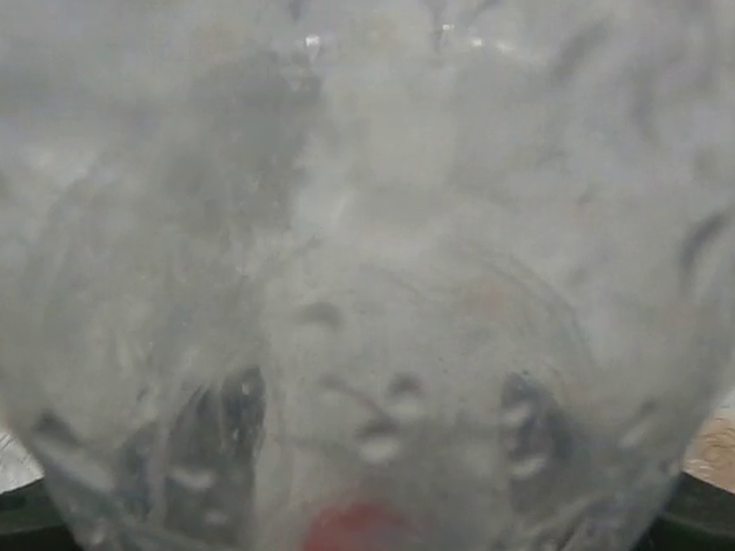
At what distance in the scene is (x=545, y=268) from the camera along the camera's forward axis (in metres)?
0.196

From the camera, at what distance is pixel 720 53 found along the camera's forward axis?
0.681 feet

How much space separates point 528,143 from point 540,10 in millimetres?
47

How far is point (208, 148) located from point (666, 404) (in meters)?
0.165

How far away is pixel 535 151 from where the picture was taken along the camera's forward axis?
0.206 metres

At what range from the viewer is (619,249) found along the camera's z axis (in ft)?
0.644

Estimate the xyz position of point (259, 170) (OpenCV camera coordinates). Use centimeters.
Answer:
(-3.5, -3.4, 21.4)

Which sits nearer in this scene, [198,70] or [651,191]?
[651,191]

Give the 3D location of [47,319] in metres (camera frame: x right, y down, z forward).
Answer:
(-0.103, 0.014, 0.211)

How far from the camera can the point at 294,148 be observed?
0.704ft

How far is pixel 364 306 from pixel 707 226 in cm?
10.8

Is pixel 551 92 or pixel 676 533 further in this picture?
pixel 551 92

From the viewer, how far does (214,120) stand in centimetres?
22.1

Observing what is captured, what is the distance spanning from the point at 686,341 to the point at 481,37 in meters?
0.116

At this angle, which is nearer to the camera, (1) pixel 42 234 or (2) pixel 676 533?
(2) pixel 676 533

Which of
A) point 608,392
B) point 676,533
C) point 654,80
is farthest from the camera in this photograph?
point 654,80

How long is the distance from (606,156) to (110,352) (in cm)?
16.7

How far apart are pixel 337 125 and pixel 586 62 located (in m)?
0.083

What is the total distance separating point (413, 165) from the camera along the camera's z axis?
208 millimetres

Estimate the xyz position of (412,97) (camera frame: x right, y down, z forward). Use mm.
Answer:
(15, -58, 213)

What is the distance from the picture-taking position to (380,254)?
0.661 feet

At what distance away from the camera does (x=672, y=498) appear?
77 millimetres

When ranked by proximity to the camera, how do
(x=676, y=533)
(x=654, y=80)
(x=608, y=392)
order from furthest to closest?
(x=654, y=80)
(x=608, y=392)
(x=676, y=533)
